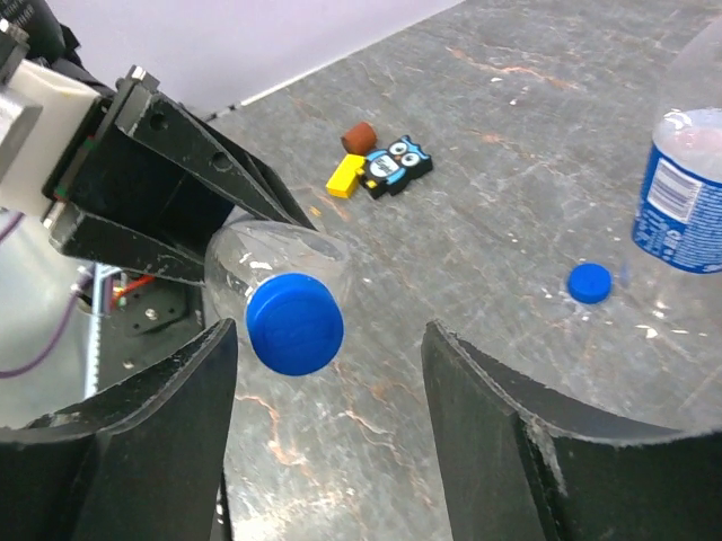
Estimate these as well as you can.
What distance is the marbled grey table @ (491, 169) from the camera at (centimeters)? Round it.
48cm

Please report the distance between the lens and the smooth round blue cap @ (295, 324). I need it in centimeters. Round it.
15cm

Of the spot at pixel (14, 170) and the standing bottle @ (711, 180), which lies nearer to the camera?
The spot at pixel (14, 170)

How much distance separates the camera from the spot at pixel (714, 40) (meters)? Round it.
0.22m

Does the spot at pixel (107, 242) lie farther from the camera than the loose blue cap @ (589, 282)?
No

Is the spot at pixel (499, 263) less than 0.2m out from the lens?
No

